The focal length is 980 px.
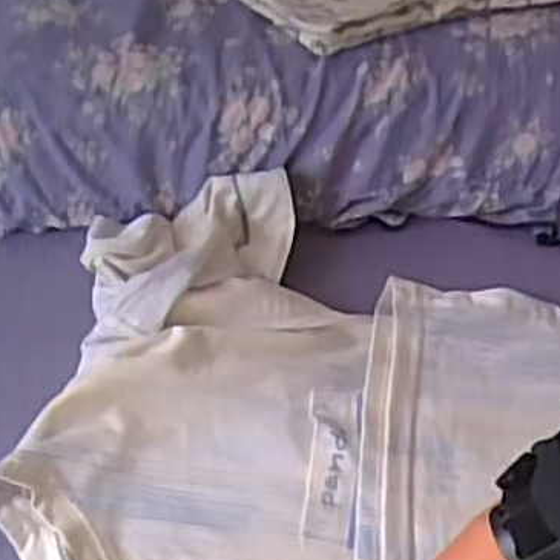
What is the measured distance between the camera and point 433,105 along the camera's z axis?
2.347ft

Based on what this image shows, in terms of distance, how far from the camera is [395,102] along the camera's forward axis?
0.703 metres

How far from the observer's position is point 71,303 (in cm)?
67.5

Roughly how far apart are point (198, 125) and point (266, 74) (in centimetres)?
5.7

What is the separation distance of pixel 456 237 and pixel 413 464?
0.203 m

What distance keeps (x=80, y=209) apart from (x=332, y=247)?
0.602 ft

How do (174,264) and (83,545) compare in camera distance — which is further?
(174,264)

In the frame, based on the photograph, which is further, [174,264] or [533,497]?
[174,264]

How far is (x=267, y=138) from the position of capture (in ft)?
2.245

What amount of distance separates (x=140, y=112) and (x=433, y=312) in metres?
0.241

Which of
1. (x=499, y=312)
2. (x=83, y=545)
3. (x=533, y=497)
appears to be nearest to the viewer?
(x=533, y=497)

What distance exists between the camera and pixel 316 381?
64.1 cm

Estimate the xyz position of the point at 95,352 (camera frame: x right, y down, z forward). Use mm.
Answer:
(-119, 47, 629)

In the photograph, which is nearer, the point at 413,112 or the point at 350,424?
the point at 350,424

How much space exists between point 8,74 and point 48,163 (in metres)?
0.064

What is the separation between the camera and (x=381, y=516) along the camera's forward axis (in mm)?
599

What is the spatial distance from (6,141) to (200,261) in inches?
6.03

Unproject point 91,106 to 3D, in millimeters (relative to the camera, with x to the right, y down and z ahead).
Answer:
(-126, -116, 656)

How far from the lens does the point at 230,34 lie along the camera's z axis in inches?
27.37

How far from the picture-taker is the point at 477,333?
67.8 cm

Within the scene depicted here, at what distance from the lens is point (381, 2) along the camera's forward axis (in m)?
0.709

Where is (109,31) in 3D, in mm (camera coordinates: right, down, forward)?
(-119, -173, 685)

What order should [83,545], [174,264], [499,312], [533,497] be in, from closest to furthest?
[533,497], [83,545], [174,264], [499,312]
